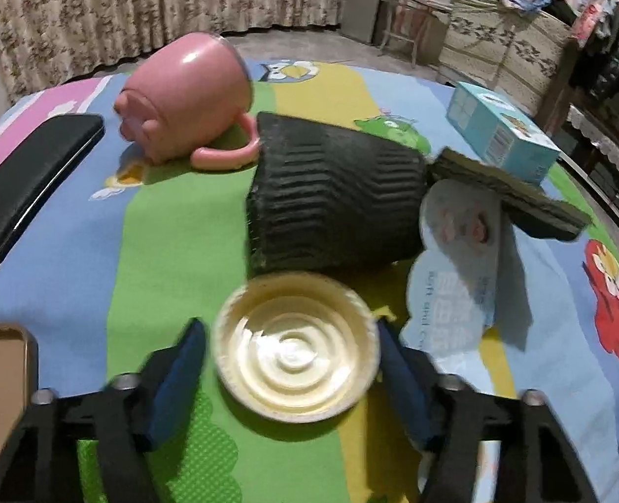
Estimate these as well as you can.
Operator: nearer the camera? the black ribbed cup at (337,198) or the pink mug at (189,99)
Tell me briefly.
Robot: Looks like the black ribbed cup.
Operator: The flat dark scrap at (509,193): more than 7 cm from the lens or not? Return a boolean.
Robot: True
Operator: Distance, the flat dark scrap at (509,193) to the pale tissue pack at (456,253)? Answer in a sentence.
Robot: They're about 4 cm apart.
Operator: Check whether the distance from the camera to the pale tissue pack at (456,253) is below 6 cm. Return a boolean.
Robot: False
Operator: is the point at (438,227) further away than 4.9 cm from cam
Return a boolean.
Robot: True
Operator: How far off is the point at (451,168) from whoever took this picture? Tell me briefly.
Robot: Roughly 11 cm.
Operator: Guess how far the point at (191,421) is from the lens. Tell me briefly.
Robot: Around 10 cm.
Operator: Please compare the point at (55,253) and the point at (101,361) and say which is nearer to the camera. Tell me briefly.
Robot: the point at (101,361)
